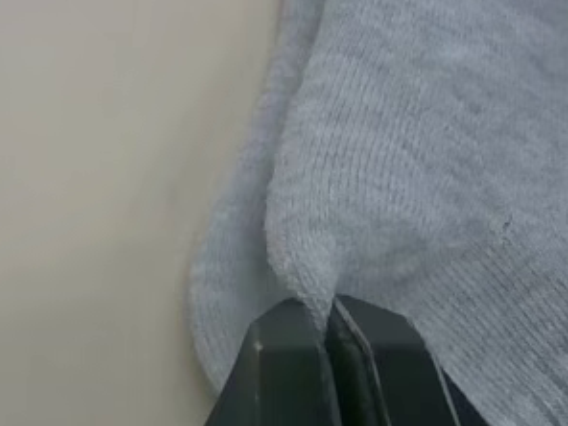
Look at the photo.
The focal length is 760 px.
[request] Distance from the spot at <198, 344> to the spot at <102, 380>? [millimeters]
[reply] 14 mm.
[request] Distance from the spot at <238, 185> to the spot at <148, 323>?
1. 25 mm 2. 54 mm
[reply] 1
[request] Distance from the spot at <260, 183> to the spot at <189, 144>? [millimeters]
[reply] 13 mm.
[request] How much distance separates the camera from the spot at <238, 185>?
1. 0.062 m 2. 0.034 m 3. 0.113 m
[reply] 3
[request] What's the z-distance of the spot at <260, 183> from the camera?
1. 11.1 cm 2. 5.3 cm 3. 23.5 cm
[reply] 1
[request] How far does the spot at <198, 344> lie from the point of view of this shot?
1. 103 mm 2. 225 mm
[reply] 1
